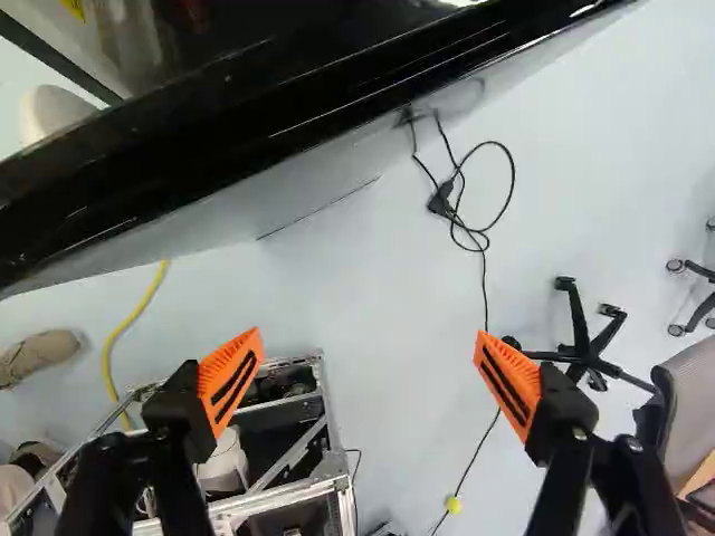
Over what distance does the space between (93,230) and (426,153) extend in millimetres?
993

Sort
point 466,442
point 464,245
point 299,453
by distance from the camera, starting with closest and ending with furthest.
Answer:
point 299,453
point 464,245
point 466,442

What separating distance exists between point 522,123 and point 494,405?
120.9cm

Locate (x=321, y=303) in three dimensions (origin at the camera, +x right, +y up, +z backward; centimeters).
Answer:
(-16.2, -8.7, -93.8)

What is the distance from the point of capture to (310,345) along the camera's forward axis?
0.953m

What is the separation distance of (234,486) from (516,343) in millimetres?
1101

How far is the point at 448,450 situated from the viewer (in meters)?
1.201

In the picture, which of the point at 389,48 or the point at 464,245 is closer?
the point at 389,48

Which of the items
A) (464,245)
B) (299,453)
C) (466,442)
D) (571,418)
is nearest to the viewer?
(571,418)

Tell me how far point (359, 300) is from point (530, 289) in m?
0.771

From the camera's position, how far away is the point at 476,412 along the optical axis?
47.50 inches

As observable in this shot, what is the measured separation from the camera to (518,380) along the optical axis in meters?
0.129

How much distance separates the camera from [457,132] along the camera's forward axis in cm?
96.5

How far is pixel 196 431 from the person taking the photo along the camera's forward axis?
0.367ft

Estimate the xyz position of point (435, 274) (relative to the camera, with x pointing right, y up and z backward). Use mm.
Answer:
(264, 16, -1037)

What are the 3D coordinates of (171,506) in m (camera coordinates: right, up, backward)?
(-0.061, -0.071, -0.080)

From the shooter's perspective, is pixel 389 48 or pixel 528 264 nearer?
pixel 389 48

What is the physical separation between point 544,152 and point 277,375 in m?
1.313

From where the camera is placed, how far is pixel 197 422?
4.42 inches

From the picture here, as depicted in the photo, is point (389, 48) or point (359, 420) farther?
point (359, 420)

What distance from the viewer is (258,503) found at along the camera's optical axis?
1.293ft

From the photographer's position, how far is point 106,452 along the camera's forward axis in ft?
0.312

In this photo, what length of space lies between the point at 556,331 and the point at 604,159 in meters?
0.796
